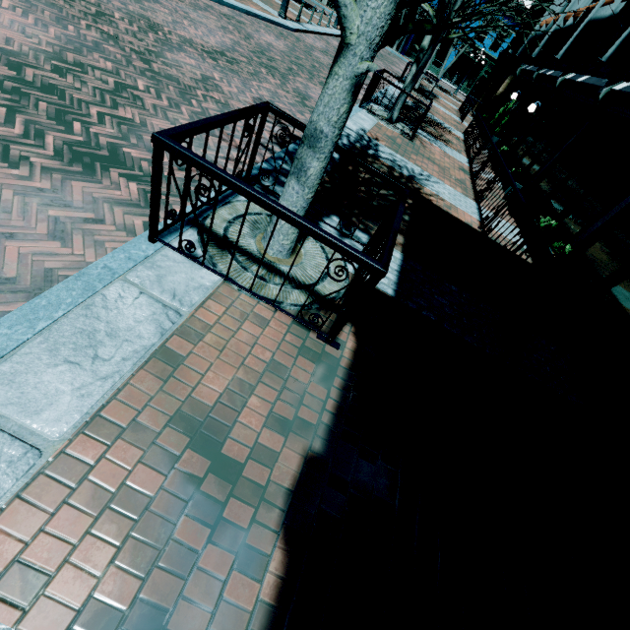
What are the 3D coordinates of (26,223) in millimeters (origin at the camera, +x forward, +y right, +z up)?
(2785, -2555, 805)

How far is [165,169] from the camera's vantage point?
412cm

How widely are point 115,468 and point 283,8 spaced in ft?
69.1

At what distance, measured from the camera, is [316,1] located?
33406 mm

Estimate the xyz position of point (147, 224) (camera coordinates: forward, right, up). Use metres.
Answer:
(3.37, -1.80, 0.96)

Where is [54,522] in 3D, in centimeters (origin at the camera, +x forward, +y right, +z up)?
(163, -134, -107)

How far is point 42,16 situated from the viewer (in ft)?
17.9

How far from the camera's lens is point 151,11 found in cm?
816

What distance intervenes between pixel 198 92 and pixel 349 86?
5068 millimetres

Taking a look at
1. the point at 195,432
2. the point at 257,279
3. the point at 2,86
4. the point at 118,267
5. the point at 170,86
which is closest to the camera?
the point at 195,432

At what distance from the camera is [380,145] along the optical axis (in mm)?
8508

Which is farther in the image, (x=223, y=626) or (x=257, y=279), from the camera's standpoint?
(x=257, y=279)

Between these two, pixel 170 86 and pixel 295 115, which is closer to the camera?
pixel 170 86

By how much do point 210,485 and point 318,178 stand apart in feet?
8.98

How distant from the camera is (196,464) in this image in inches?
80.5

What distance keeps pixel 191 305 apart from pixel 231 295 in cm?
42

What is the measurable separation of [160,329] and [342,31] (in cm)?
262

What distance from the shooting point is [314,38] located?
16859 millimetres

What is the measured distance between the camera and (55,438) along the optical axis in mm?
1820

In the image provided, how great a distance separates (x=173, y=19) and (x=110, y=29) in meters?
3.19

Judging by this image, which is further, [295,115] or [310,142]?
[295,115]

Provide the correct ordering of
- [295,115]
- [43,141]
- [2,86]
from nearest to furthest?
[43,141] < [2,86] < [295,115]

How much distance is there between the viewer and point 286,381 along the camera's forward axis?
272cm
